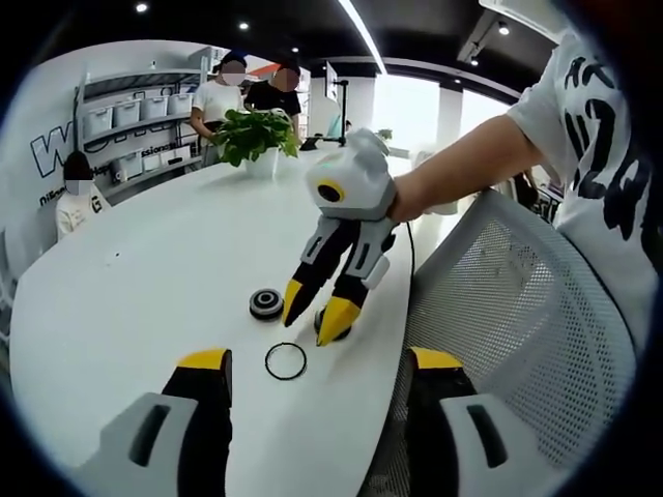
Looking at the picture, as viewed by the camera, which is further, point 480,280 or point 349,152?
point 480,280

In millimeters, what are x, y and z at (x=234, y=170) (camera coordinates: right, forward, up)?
(-499, 1038, 435)

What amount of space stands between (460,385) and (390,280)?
0.273 meters

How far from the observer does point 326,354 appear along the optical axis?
8.73 inches

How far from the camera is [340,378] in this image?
198 millimetres

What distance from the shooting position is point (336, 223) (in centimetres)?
24.4

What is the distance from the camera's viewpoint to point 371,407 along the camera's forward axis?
0.555ft

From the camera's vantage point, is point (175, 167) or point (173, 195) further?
point (175, 167)

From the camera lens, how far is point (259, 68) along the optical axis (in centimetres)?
294.7

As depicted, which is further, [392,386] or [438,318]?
[438,318]

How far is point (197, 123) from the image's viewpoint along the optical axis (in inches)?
43.89

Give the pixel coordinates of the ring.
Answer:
(267, 361)

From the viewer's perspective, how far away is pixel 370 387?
188 mm

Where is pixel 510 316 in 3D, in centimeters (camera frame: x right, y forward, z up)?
(16.9, 14.5, -6.0)

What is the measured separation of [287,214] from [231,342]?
36.4 centimetres

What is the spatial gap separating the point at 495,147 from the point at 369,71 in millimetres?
5870

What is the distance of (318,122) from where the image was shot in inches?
194.11

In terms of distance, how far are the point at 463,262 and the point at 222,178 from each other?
99.1 cm

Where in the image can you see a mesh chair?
(519, 331)
